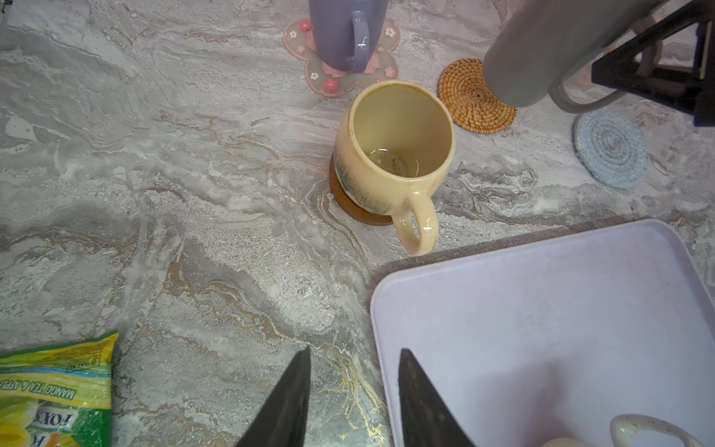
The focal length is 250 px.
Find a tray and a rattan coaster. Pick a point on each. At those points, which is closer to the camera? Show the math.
Tray: pixel (557, 334), depth ≈ 26.1 cm
Rattan coaster: pixel (480, 114), depth ≈ 31.9 cm
Compare the depths: 26.1 < 31.9
Closer to the camera: tray
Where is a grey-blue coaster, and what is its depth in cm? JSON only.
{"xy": [609, 143], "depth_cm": 33.0}
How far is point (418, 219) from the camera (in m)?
0.19
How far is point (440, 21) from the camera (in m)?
0.36
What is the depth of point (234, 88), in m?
0.30
